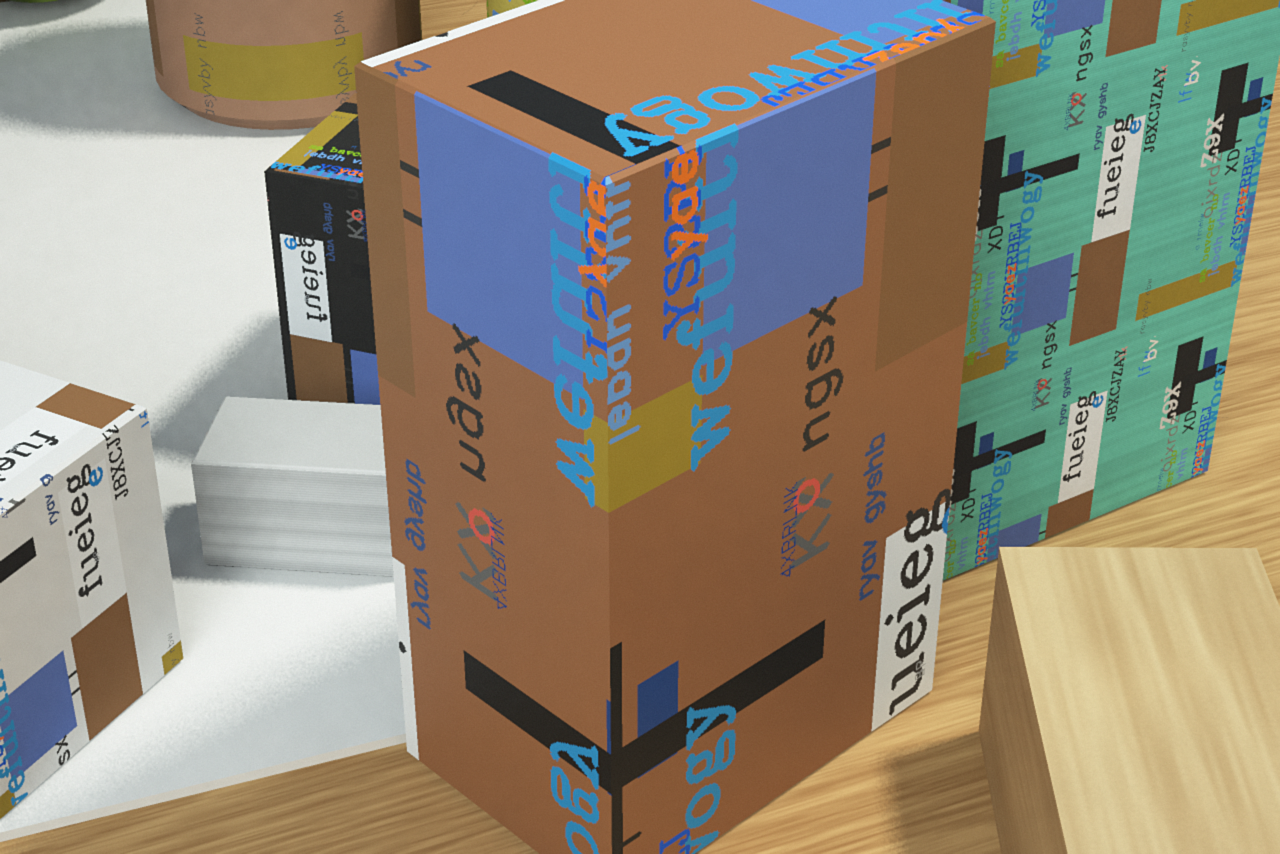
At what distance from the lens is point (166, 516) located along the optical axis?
0.502 meters

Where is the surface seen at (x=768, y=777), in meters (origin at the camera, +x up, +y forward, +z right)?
(-0.068, 0.419, 0.025)

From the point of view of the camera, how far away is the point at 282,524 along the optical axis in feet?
1.563

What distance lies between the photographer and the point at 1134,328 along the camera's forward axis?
47.9 cm

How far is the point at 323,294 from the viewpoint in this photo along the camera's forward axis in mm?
506

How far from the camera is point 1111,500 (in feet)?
1.656

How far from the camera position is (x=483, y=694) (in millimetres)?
403

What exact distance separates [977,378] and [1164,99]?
0.070 m

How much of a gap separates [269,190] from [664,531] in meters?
0.177

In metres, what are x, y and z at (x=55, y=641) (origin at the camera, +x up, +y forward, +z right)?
(-0.042, 0.416, -0.113)

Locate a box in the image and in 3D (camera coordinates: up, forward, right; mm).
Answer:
(668, 393), at (5, 348, 5)

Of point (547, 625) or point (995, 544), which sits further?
point (995, 544)

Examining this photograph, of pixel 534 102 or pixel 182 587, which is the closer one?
pixel 534 102

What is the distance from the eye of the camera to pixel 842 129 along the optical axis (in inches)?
13.87

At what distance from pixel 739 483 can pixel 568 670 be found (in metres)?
0.045

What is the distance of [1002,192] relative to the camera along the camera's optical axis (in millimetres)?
435

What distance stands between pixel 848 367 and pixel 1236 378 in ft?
0.700

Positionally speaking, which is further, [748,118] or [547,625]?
[547,625]
